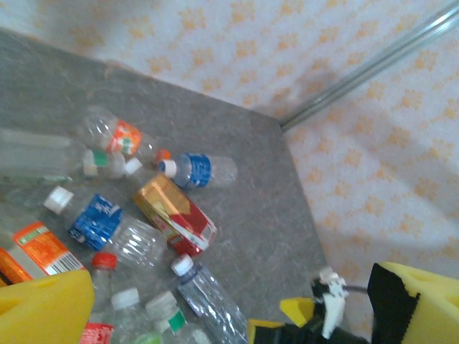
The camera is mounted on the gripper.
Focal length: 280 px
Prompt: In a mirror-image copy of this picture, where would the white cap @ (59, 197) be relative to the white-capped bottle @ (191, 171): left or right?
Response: right

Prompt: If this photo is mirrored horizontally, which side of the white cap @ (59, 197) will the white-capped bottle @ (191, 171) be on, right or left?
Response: left

